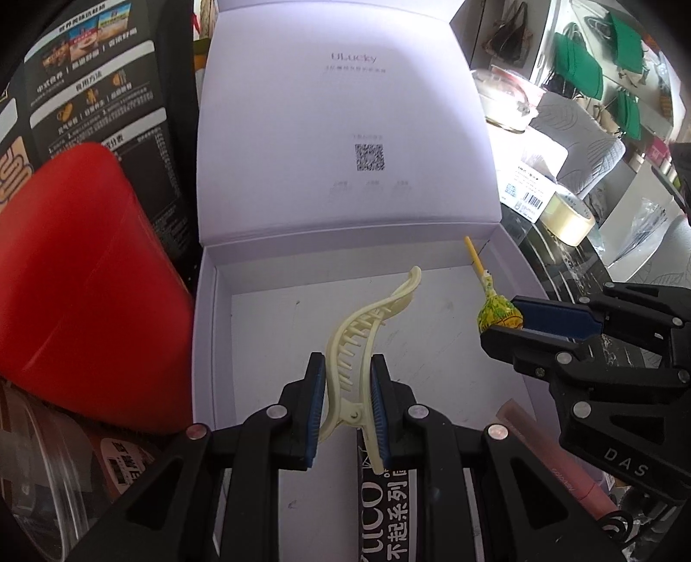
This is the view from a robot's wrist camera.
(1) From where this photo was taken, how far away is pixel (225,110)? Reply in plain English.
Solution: The depth is 13.1 cm.
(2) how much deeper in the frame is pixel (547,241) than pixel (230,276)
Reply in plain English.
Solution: Depth difference is 10.6 cm.
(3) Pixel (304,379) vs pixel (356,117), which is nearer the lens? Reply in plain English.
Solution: Pixel (304,379) is in front.
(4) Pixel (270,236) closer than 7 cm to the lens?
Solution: no
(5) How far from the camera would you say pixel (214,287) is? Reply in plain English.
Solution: The depth is 15.0 cm.
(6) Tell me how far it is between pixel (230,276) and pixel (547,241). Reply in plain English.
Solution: About 37.4 cm, straight-line.
